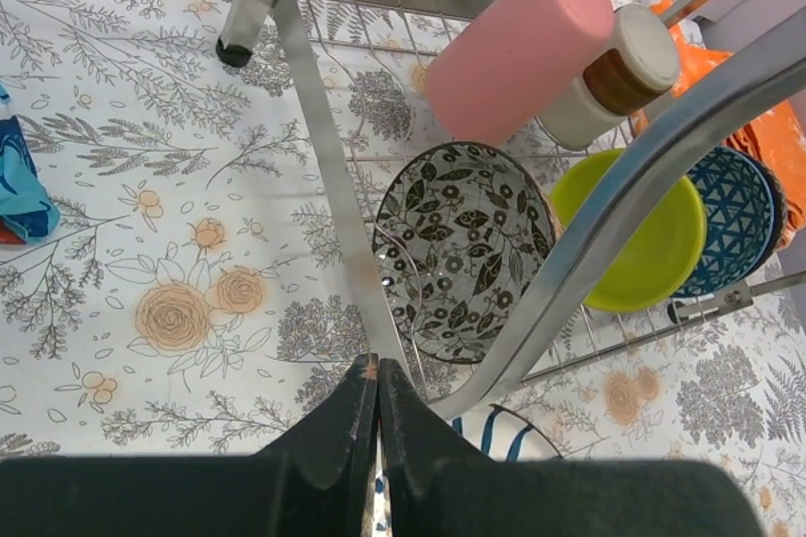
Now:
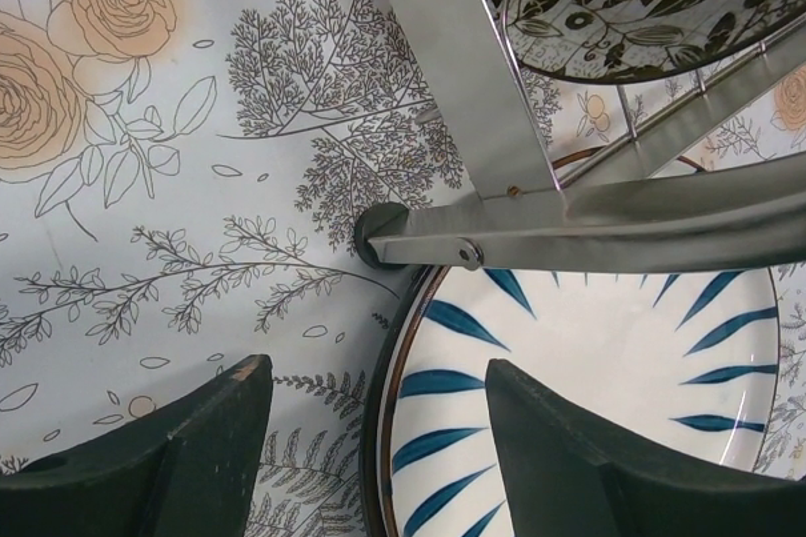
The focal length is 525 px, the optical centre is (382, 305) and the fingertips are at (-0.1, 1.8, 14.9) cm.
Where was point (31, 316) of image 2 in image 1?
[145, 422]
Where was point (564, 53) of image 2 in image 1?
[437, 347]
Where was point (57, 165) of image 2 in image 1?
[186, 353]
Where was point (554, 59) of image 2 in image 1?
[432, 348]
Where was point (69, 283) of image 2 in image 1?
[169, 410]
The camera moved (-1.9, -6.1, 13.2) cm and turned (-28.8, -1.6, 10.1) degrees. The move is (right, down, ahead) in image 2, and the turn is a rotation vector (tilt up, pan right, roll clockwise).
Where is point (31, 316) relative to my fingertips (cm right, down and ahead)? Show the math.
In image 1: (145, 422)
Lens distortion: small
Without the rotation = (145, 422) rotated by (28.8, 1.6, -10.1) degrees = (163, 193)
Shift in x = 163 − 31 = 132 px
Pixels from centre = 163 − 382 = -219 px
Depth = (focal length × move right − pixels from centre × move ahead) / shift = (525 × (-1.9) − (-219) × 13.2) / 132 = (-997.5 − (-2890.8)) / 132 = 1893.3 / 132 = 14.3 cm
Right of the camera = (x − centre x) × depth / focal length = (31 − 382) × 14.3 / 525 = -9.6 cm
Down from the camera = (y − centre y) × depth / focal length = (316 − 305) × 14.3 / 525 = 0.3 cm
From the fingertips = (right, down, depth) − fingertips = (-9.6, 0.3, 14.3) − (-0.1, 1.8, 14.9) = (-9.5, -1.5, -0.6) cm
Between the fingers? no
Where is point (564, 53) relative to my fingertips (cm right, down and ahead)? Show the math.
In image 1: (437, 347)
Lens distortion: small
Without the rotation = (437, 347) rotated by (28.8, 1.6, -10.1) degrees = (440, 56)
Shift in x = 440 − 564 = -124 px
Pixels from centre = 440 − 382 = 58 px
Depth = (focal length × move right − pixels from centre × move ahead) / shift = (525 × (-1.9) − 58 × 13.2) / (-124) = (-997.5 − 765.6) / (-124) = -1763.1 / (-124) = 14.2 cm
Right of the camera = (x − centre x) × depth / focal length = (564 − 382) × 14.2 / 525 = 4.9 cm
Down from the camera = (y − centre y) × depth / focal length = (53 − 305) × 14.2 / 525 = -6.8 cm
From the fingertips = (right, down, depth) − fingertips = (4.9, -6.8, 14.2) − (-0.1, 1.8, 14.9) = (5.0, -8.6, -0.7) cm
Between the fingers? no
